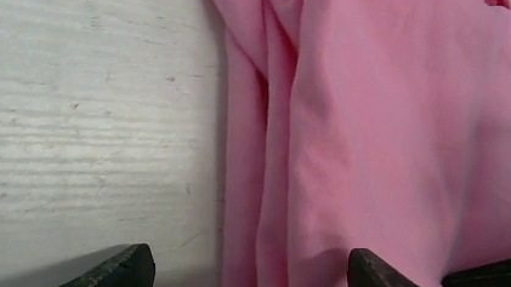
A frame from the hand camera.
**Question:** how far is the pink cloth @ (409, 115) in front of gripper along the direction its pointing
Reply in plain English.
**Answer:** 0.081 m along the approach axis.

**Question:** how far sideways is the pink cloth from the tool tip
Reply in plain English.
**Answer:** That's 0.069 m right.

